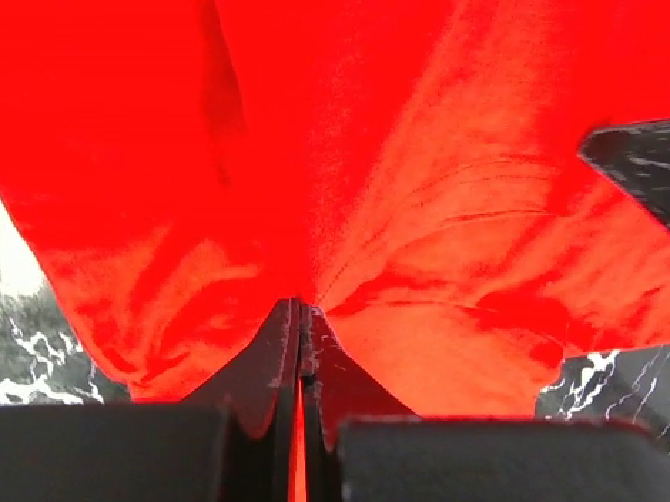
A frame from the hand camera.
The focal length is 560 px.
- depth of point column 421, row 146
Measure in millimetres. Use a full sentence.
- The z-distance from the camera to point column 421, row 146 is 208 mm.
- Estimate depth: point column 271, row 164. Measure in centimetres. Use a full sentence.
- The depth of point column 271, row 164 is 19.4 cm.
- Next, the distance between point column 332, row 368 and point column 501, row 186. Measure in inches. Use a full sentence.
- Taking depth into account, point column 332, row 368 and point column 501, row 186 are 6.4 in apart.
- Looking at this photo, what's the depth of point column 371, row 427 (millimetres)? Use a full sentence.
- The estimated depth of point column 371, row 427 from the camera is 35 mm.
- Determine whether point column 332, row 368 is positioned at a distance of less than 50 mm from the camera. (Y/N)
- N.
